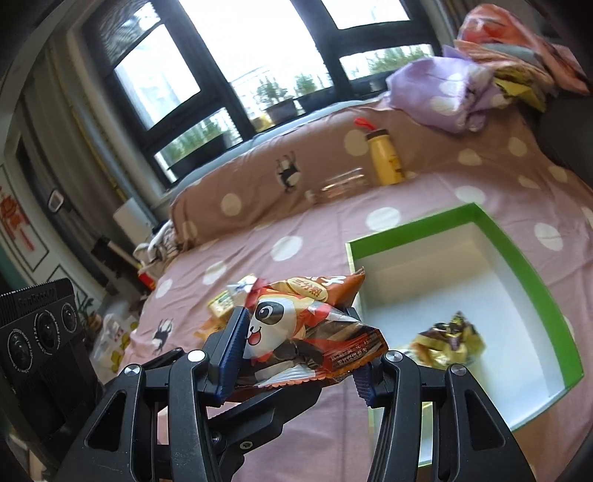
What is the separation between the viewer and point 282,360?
0.09 metres

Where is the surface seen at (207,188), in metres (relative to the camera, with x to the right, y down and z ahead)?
(-0.274, -0.206, 0.662)

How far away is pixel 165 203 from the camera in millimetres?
1263

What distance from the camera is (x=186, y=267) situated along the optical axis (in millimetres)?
618

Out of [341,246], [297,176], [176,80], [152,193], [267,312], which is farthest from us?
[152,193]

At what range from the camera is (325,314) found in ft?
0.28

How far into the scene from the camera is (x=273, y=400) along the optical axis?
0.08 m

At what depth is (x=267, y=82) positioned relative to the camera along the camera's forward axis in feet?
3.30

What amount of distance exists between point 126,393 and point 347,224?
44.7 cm

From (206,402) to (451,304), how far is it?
0.941 feet

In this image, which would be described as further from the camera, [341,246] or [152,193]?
[152,193]

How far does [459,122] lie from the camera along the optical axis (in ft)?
1.14

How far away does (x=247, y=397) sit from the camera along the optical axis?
0.09 meters

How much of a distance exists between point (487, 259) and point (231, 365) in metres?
0.34

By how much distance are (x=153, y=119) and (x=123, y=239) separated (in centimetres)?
81.3

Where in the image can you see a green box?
(533, 271)

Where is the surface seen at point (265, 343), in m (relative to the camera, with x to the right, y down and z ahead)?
(-0.012, 0.038, 0.092)

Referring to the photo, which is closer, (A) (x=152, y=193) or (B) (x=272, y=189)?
(B) (x=272, y=189)
